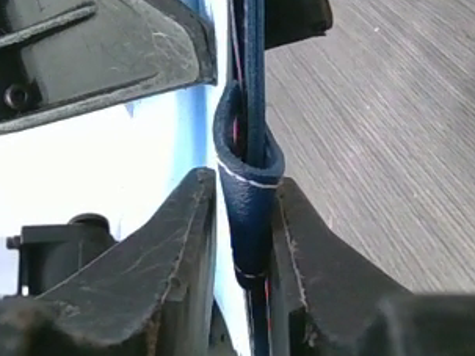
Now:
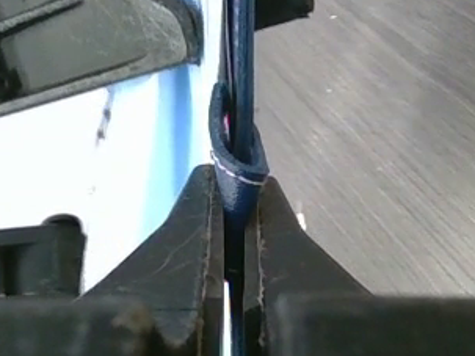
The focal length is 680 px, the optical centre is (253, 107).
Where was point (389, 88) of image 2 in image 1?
[430, 111]
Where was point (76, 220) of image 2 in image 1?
[103, 220]
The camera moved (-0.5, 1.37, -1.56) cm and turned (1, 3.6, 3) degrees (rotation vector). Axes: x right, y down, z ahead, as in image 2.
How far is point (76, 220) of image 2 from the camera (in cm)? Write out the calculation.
Same point in image 1: (103, 220)
Lens distortion: small
Corrected for the turn = (103, 220) rotated by (-1, -3.6, -3) degrees = (64, 243)
Shift in y = 243 - 220 = 23 px
Pixels from centre = 243 - 107 = 136 px
Depth = (focal length * move down - pixels from centre * move ahead) / shift = (680 * 1.37 - 136 * (-1.56)) / 23 = (931.6 - (-212.16)) / 23 = 1143.76 / 23 = 49.7 cm
